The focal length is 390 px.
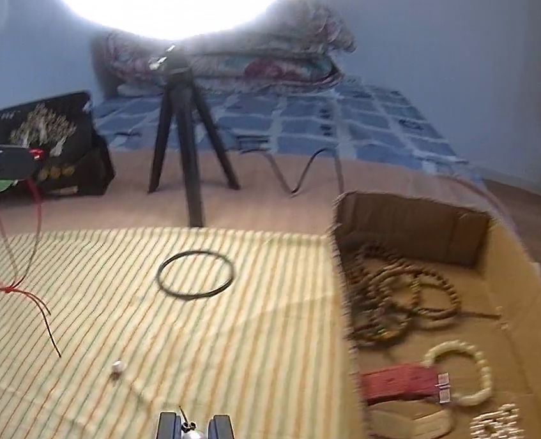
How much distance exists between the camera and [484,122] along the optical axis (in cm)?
156.0

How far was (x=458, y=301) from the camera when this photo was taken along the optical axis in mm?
309

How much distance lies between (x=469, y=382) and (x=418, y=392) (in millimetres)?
109

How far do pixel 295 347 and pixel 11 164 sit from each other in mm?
218

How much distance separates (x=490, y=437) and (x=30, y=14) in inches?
46.23

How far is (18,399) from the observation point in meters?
0.207

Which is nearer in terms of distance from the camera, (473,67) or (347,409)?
(347,409)

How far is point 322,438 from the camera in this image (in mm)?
207

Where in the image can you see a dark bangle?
(195,275)

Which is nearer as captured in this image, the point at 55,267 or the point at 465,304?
the point at 465,304

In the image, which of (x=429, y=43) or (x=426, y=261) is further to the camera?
(x=429, y=43)

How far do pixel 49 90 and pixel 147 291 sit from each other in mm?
892

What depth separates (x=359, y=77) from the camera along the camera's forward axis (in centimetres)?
158.0

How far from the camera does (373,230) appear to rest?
36.8 cm

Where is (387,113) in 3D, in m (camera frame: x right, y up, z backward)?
(0.346, 0.319, -1.093)

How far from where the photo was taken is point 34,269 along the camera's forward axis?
13.45 inches

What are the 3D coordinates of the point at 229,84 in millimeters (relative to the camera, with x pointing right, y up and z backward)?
(-107, 424, -1171)

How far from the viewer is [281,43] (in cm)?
109.1
